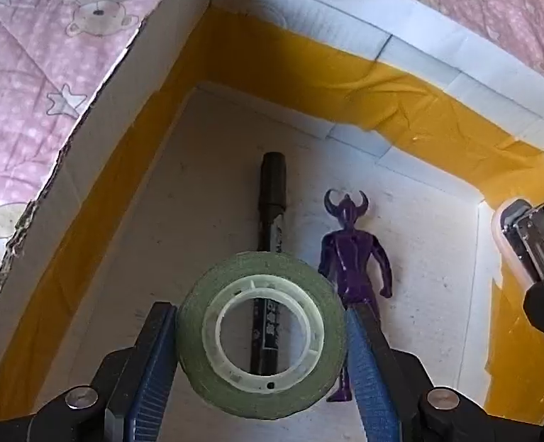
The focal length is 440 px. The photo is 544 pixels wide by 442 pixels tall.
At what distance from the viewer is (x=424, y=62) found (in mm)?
200

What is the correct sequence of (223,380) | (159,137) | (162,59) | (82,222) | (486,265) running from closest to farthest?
1. (223,380)
2. (82,222)
3. (162,59)
4. (159,137)
5. (486,265)

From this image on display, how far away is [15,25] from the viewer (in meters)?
0.254

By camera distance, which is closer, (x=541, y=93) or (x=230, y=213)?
(x=541, y=93)

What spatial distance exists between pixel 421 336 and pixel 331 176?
0.114 m

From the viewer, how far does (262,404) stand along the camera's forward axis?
0.108 m

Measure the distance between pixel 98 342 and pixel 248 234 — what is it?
101mm

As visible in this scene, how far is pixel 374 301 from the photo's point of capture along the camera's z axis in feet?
0.778

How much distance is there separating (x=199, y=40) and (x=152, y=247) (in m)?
0.113

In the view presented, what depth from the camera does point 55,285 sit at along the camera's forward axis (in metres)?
0.138

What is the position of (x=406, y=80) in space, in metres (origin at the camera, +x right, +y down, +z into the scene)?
(0.072, -0.073, 0.215)

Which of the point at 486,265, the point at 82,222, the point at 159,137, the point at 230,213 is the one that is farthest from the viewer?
the point at 486,265

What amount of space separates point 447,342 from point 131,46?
0.785 ft

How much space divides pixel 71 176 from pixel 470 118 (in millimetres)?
203

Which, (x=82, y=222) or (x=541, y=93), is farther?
(x=541, y=93)

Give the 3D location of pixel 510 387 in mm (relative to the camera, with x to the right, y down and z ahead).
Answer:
(130, 91, 201)

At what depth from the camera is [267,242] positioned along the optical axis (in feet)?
0.766

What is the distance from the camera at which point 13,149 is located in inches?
8.93

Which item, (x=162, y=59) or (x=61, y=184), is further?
(x=162, y=59)

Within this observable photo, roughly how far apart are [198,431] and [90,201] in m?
0.129

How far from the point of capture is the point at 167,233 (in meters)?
0.234

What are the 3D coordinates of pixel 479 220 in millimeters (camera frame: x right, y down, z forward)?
(147, 1, 288)

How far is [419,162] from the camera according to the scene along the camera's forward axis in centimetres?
27.1
